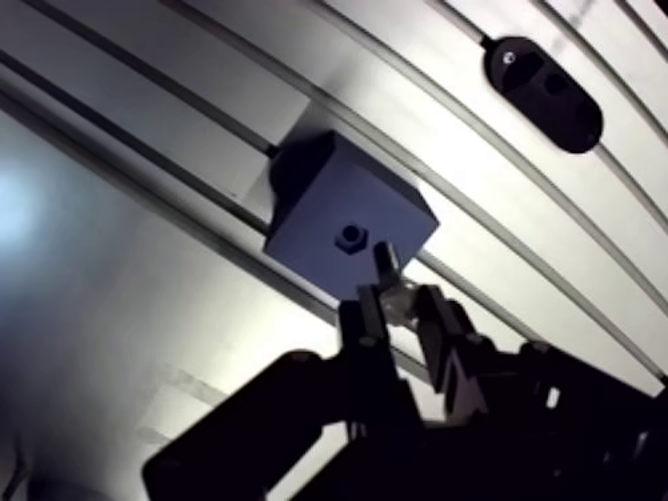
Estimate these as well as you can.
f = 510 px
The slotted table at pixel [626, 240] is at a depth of 37 centimeters.
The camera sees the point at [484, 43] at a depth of 32 centimeters.
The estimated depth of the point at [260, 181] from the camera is 35 centimeters.
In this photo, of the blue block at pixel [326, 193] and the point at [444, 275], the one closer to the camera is the blue block at pixel [326, 193].
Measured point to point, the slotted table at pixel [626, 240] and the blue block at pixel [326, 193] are 26 centimeters apart.
